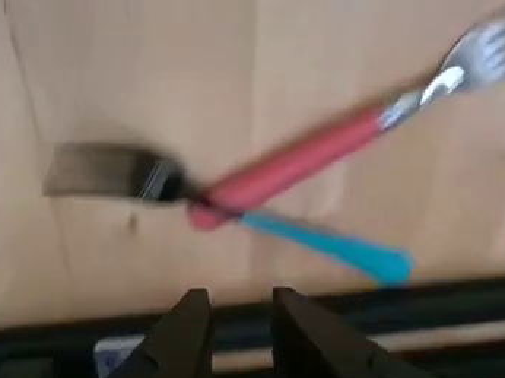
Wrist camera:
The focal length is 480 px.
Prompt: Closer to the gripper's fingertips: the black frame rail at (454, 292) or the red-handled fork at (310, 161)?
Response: red-handled fork

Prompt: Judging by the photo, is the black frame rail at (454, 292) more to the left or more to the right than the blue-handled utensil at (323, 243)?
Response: right

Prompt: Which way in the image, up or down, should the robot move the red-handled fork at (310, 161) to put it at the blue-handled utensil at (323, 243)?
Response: down

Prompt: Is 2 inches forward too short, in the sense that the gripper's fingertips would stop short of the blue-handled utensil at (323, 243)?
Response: yep

